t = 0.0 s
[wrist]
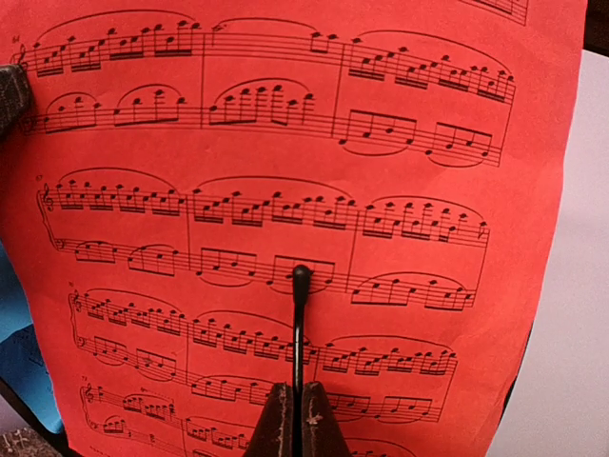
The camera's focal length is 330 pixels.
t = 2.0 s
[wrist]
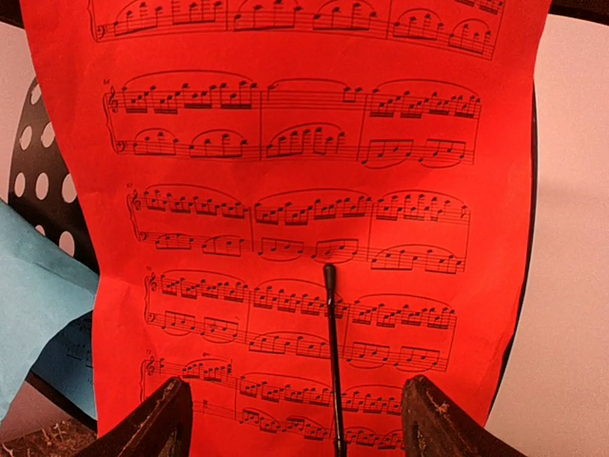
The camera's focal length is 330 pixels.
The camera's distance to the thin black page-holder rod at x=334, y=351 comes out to 140 millimeters.
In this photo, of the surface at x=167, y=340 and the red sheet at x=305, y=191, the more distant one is the surface at x=167, y=340.
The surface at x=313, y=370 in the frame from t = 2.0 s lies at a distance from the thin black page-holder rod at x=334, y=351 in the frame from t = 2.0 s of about 14 millimeters.
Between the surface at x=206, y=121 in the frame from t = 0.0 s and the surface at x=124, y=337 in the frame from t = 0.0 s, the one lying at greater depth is the surface at x=124, y=337 in the frame from t = 0.0 s.
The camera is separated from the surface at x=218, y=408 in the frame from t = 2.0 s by 147 millimeters.
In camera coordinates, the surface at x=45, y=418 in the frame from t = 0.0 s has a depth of 133 millimeters.
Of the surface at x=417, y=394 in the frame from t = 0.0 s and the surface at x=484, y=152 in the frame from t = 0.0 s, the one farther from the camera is the surface at x=417, y=394 in the frame from t = 0.0 s.
